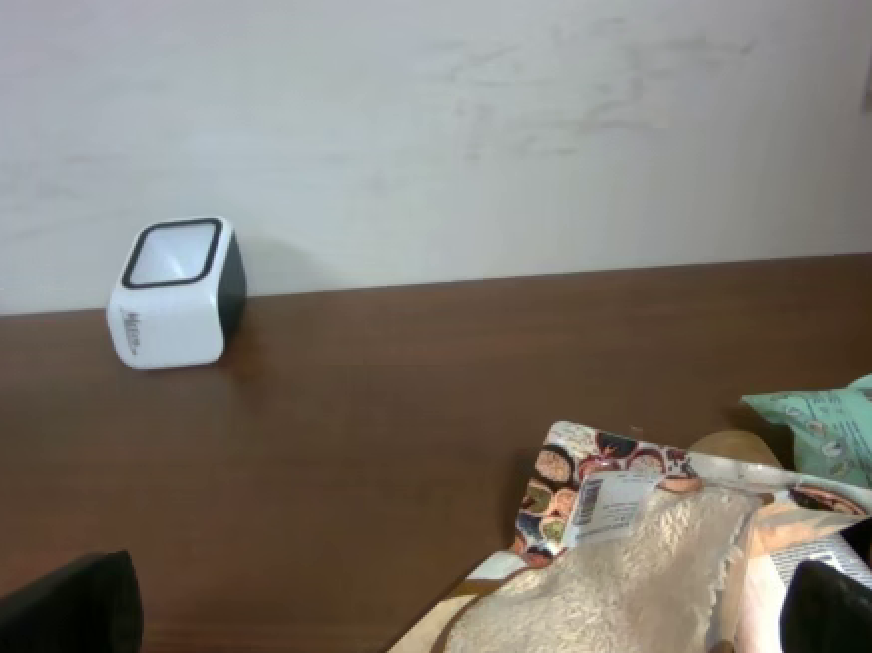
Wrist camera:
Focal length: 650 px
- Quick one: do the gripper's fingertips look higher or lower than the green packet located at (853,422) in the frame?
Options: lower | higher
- lower
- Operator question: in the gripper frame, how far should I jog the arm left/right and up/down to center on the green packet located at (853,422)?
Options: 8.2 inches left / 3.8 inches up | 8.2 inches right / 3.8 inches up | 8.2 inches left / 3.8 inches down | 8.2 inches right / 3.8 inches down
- 8.2 inches right / 3.8 inches down
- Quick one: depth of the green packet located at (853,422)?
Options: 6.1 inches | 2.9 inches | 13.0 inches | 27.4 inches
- 13.0 inches
